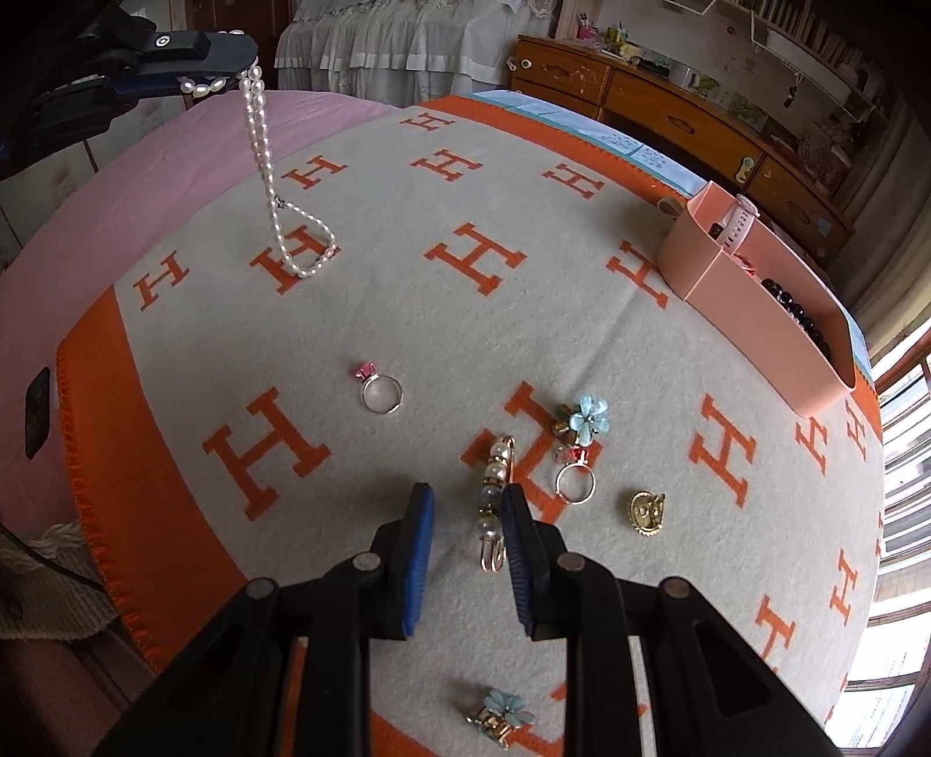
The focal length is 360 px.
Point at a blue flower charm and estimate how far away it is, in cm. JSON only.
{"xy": [589, 421], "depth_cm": 13.6}
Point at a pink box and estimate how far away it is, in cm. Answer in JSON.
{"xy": [699, 272], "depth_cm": 17.4}
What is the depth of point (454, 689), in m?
0.097
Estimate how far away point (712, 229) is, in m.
0.217
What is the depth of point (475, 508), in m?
0.129
